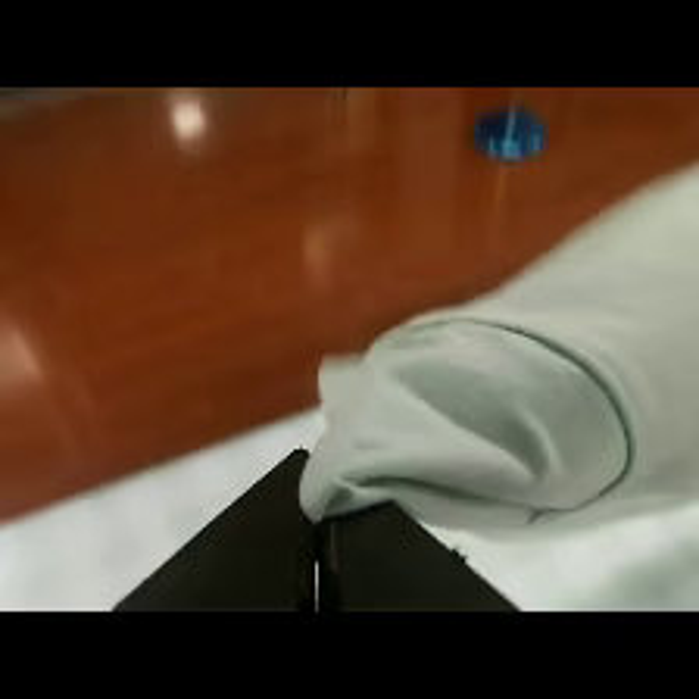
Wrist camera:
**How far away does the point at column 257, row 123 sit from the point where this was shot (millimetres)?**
1244

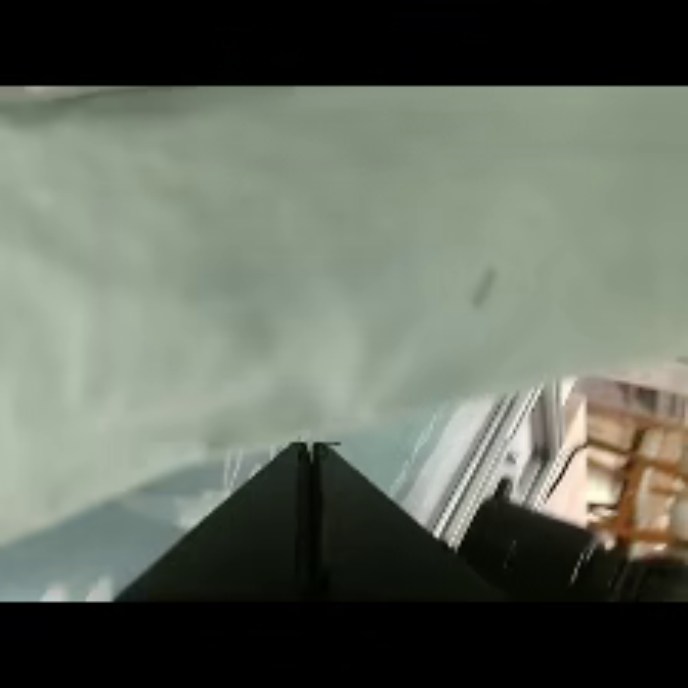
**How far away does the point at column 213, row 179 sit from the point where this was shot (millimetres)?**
251

